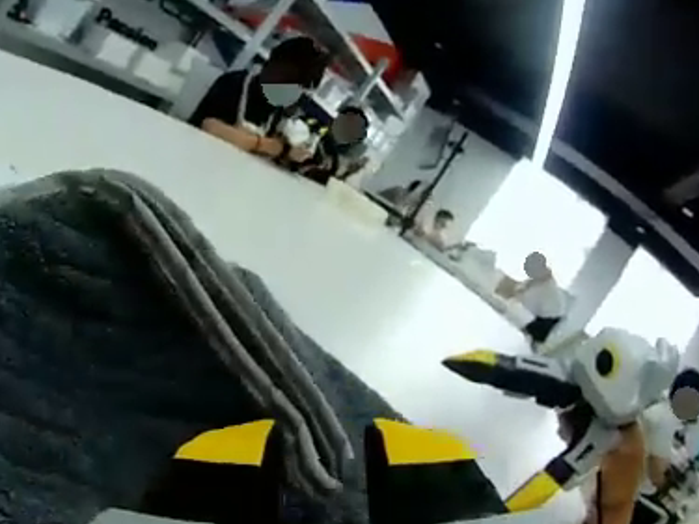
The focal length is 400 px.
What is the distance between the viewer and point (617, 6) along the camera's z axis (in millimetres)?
1922

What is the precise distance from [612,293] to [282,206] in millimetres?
6339

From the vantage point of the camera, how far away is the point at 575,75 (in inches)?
127.55

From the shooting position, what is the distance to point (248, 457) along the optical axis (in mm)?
86

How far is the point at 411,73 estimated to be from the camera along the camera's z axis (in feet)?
16.173

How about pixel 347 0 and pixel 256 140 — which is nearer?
pixel 256 140

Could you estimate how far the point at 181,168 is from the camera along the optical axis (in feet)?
1.850

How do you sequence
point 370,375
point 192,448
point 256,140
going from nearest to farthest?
point 192,448 < point 370,375 < point 256,140

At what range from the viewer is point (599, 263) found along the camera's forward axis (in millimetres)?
5471

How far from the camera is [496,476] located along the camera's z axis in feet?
1.044

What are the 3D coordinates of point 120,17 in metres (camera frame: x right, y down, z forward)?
(-1.446, -1.572, 1.868)

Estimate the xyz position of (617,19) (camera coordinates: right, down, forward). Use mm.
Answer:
(2090, -1790, 2057)

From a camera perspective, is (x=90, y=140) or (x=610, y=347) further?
(x=90, y=140)

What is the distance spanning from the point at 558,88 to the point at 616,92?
74.2cm

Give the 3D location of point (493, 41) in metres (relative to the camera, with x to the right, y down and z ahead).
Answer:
(1.564, -2.297, 3.533)

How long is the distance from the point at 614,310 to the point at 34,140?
6.858m

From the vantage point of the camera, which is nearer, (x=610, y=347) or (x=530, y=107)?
(x=610, y=347)

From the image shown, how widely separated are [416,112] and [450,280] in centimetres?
455.5

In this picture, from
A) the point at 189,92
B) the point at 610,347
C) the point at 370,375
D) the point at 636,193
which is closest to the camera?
the point at 610,347

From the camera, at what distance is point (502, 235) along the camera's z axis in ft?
19.800

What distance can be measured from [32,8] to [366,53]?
12.579 ft

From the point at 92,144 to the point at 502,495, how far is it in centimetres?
58.6

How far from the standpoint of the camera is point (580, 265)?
5.576 meters
